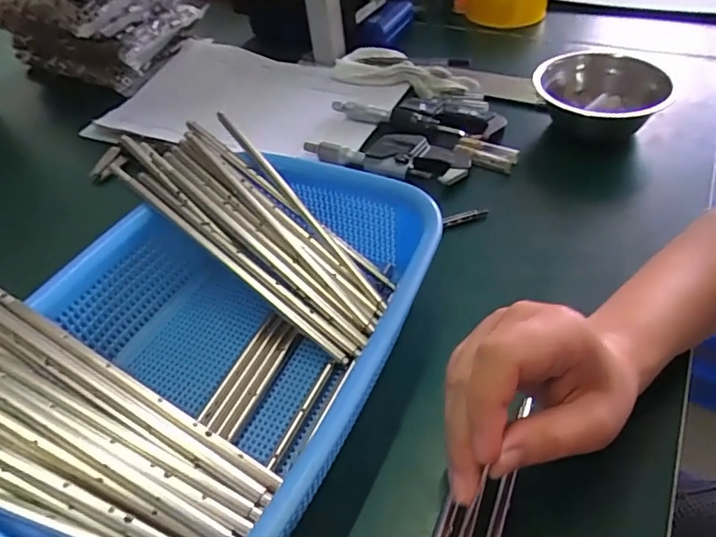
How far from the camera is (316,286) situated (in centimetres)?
35.1

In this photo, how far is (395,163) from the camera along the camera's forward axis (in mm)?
471

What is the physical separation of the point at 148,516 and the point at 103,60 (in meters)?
0.556

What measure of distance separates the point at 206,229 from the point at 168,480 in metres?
0.166

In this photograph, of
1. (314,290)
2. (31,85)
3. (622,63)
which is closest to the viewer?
(314,290)

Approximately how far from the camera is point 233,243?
0.361m

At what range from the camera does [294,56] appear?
2.156 feet

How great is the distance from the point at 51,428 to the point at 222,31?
575mm

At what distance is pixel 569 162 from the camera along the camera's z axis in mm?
488

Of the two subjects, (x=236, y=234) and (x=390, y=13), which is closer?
(x=236, y=234)

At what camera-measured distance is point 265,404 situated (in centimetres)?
33.0

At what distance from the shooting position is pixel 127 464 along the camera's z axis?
0.874 ft

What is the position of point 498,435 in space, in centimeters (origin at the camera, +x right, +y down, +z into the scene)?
(5.5, 6.5, 19.9)

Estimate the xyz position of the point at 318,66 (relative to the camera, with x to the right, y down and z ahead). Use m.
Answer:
(-0.047, -0.246, 0.639)

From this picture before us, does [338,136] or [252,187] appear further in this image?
[338,136]

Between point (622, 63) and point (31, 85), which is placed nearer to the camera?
point (622, 63)

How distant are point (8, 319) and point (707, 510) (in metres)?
0.455

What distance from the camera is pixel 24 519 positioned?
24.5cm

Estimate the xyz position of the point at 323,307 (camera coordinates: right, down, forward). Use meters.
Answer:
(-0.023, 0.025, 0.345)

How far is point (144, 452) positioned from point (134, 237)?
158 mm

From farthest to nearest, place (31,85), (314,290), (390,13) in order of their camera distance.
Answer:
(31,85) → (390,13) → (314,290)

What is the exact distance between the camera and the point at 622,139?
0.482 meters

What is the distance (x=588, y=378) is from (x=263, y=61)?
56.4 centimetres
